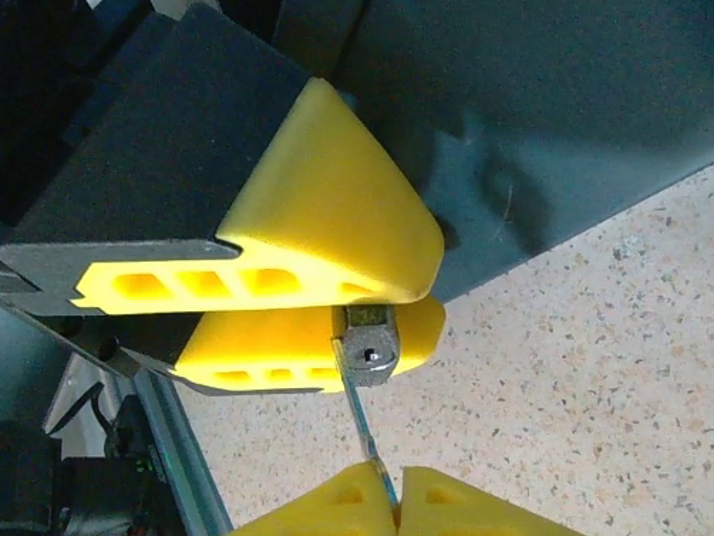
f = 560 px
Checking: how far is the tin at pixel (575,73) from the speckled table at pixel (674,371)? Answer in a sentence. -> A string stretched from the tin at pixel (575,73) to the speckled table at pixel (674,371) would measure 152 millimetres.
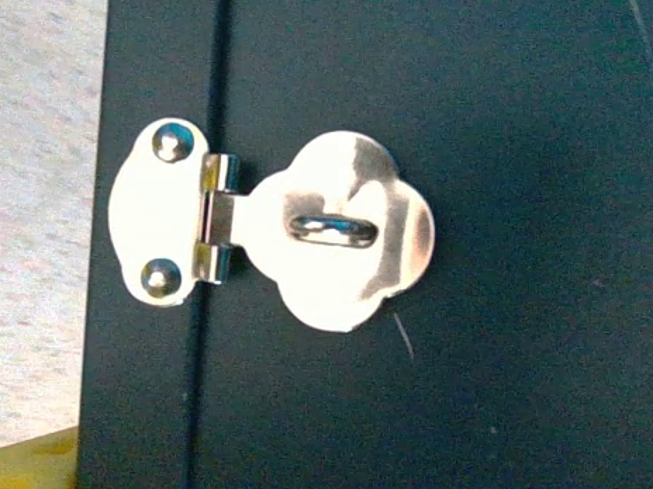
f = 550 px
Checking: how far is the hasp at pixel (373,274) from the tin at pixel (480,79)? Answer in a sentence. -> A string stretched from the hasp at pixel (373,274) to the tin at pixel (480,79) would measure 25 millimetres.
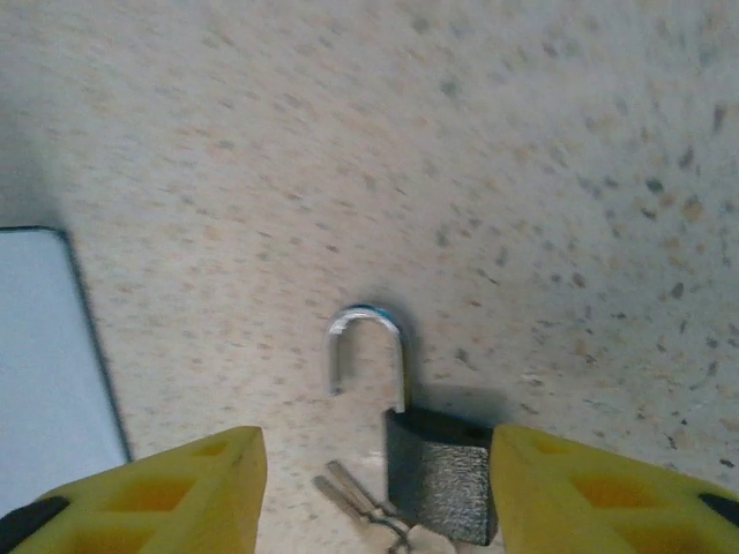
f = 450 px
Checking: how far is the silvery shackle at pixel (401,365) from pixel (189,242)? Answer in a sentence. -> A string stretched from the silvery shackle at pixel (401,365) to pixel (189,242) would measure 93 millimetres.
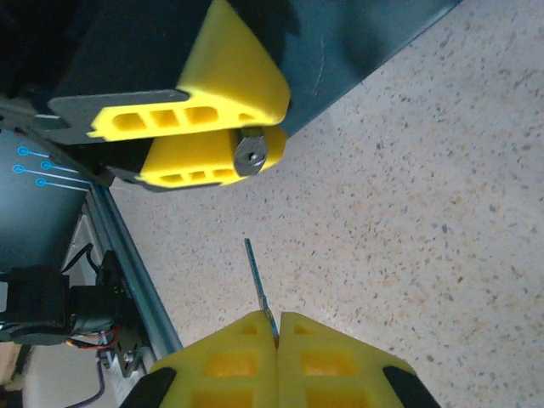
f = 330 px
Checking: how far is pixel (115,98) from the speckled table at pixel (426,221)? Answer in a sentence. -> A string stretched from pixel (115,98) to the speckled table at pixel (426,221) would measure 179 millimetres.
